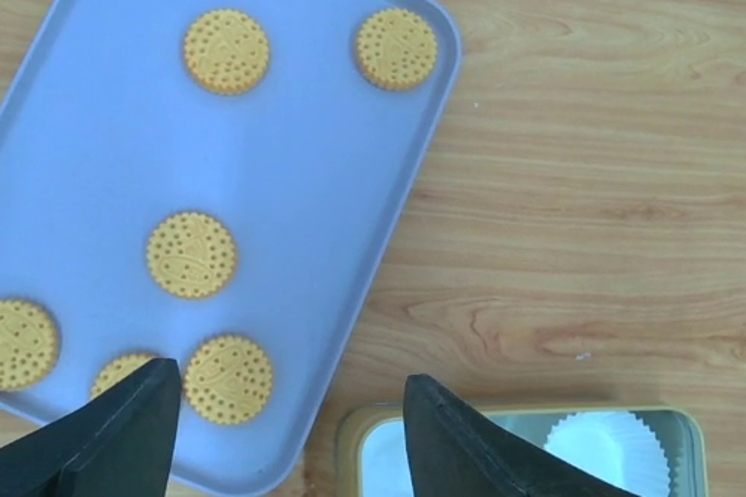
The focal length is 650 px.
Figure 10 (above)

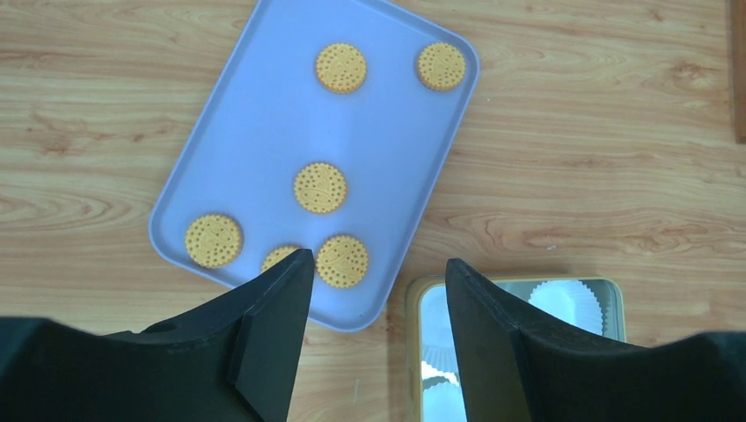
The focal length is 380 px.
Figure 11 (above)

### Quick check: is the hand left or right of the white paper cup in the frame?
Left.

